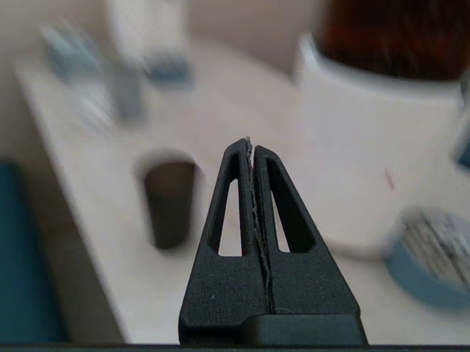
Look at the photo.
Okay, and how long is the cup seen at 168,203? A rough figure will do.
Answer:
5 in
Could you tell me the width of the cup seen at 168,203? A rough figure will do.
Answer:
2 in
distance from camera to the cup seen at 168,203? A rough figure will do.
Answer:
16 in
